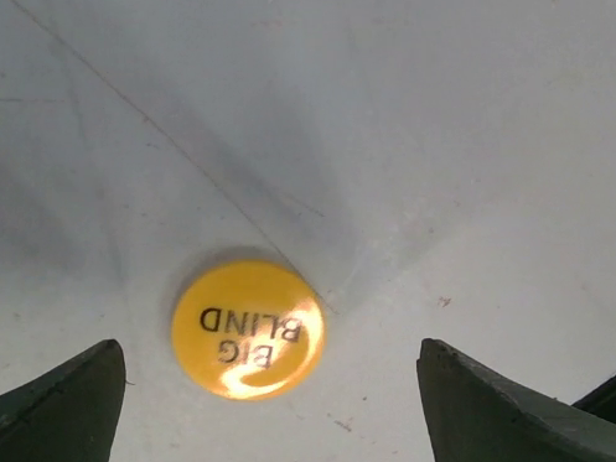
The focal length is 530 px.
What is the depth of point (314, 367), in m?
0.179
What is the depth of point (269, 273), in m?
0.166
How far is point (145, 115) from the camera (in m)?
0.148
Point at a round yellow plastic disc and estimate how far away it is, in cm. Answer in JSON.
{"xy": [248, 317], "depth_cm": 17.0}
